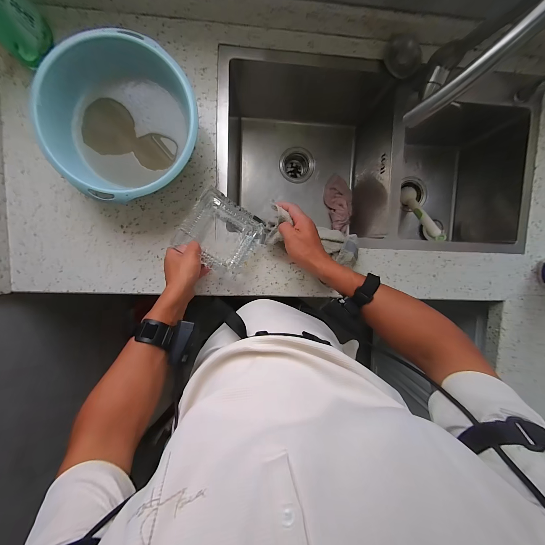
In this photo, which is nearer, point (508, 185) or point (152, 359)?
point (152, 359)

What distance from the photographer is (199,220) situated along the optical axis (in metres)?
0.51

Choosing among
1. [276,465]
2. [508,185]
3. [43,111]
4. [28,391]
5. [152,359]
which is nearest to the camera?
[276,465]

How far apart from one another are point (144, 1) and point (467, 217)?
39.86 inches

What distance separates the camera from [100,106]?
2.094 feet

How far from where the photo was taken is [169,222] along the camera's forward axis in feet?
1.73

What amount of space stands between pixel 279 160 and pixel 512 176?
2.043 ft

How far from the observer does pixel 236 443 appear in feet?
0.77

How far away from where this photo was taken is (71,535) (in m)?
0.20

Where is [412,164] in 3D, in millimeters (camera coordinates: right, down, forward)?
(458, -353, 769)

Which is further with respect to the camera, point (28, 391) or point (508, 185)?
point (508, 185)

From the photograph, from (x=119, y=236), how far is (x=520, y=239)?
98.2cm

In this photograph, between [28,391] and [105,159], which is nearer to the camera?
[105,159]

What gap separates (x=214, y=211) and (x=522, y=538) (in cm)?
55.6

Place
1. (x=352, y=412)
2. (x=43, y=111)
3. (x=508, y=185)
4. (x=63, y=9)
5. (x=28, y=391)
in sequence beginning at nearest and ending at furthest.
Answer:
(x=352, y=412) → (x=43, y=111) → (x=63, y=9) → (x=28, y=391) → (x=508, y=185)

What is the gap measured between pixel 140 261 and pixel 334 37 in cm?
65.5

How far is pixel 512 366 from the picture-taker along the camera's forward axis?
618 millimetres

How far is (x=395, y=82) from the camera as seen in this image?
1.764ft

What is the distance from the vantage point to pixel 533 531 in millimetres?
147

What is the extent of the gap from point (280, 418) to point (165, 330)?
22.5 centimetres

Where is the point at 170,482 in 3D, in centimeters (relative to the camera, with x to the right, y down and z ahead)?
(-8.6, 17.6, 19.7)

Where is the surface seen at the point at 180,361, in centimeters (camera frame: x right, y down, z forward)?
(-14.4, 13.8, 36.5)

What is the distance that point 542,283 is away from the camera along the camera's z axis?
593 millimetres
